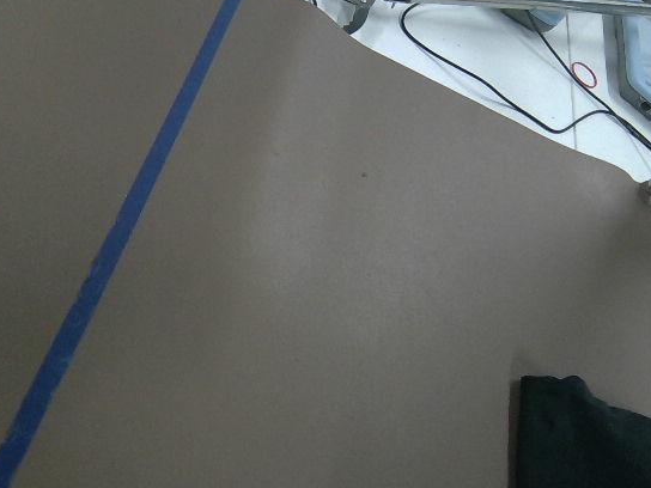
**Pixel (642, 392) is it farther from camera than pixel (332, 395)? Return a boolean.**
True

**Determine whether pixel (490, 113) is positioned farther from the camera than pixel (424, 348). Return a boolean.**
True

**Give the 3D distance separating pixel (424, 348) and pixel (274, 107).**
Roughly 17.6 centimeters.

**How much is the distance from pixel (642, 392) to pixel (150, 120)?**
Roughly 35.8 centimeters.

